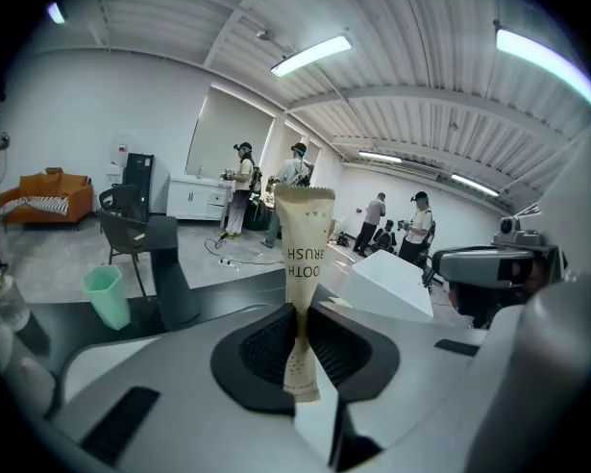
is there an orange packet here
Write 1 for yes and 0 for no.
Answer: 0
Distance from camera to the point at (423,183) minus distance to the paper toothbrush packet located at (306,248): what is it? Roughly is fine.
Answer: 3.0 m
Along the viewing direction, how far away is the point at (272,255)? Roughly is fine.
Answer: 2.2 m
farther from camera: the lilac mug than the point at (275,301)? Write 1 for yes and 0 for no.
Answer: Not in the image
